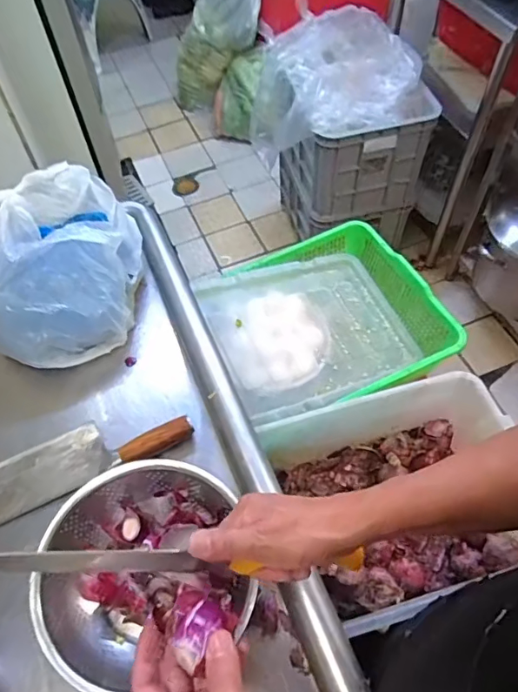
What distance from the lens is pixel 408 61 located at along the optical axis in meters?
1.52

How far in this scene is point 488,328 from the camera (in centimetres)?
178.7

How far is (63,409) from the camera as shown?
2.263ft

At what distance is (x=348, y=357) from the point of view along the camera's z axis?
0.95 metres

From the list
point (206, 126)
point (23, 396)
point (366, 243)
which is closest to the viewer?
point (23, 396)

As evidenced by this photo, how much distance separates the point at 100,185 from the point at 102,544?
0.55 m

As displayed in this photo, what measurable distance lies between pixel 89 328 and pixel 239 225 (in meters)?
1.59

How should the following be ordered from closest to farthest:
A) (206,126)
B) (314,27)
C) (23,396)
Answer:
(23,396), (314,27), (206,126)

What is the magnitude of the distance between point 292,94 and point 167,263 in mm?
1096

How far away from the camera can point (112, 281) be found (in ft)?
2.30

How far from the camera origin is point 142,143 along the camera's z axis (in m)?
2.59

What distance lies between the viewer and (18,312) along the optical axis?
652 mm

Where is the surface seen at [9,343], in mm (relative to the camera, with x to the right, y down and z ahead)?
(-344, -2, 674)

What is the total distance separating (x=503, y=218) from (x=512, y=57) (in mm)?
417

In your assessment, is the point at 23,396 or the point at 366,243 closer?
the point at 23,396

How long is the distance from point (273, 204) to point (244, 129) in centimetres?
50.3

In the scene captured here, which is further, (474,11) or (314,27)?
(314,27)

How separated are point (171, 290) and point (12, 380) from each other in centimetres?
27.3

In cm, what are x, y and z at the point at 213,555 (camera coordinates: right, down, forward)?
(-3.5, 16.1, 36.4)

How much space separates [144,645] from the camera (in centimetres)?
34.4

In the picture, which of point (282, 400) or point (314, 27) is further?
point (314, 27)

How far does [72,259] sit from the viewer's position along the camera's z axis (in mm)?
677

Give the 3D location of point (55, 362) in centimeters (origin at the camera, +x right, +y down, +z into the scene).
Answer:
(-29.5, 2.5, 70.3)
